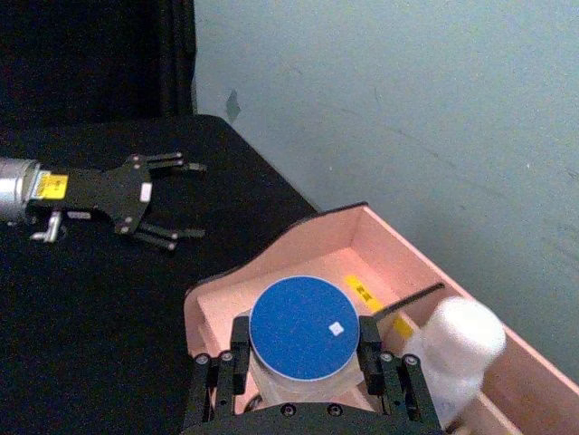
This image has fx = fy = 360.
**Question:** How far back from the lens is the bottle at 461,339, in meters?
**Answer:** About 0.176 meters.

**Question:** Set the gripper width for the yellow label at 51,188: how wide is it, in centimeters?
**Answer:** About 2.3 centimeters.

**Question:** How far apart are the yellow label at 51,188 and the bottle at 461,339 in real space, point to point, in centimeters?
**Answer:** About 33.4 centimeters.

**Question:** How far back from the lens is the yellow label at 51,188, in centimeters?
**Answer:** About 31.0 centimeters.

